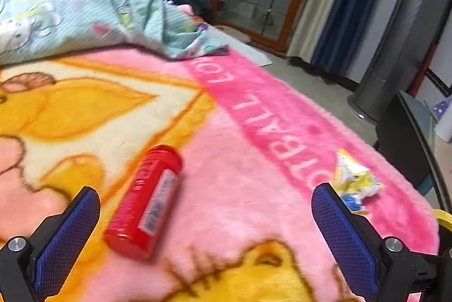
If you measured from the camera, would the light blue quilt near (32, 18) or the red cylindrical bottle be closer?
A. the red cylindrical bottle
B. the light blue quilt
A
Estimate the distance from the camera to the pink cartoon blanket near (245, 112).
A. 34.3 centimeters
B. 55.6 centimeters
A
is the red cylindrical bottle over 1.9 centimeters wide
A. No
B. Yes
B
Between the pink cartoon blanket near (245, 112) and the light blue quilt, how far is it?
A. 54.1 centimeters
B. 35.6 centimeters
B
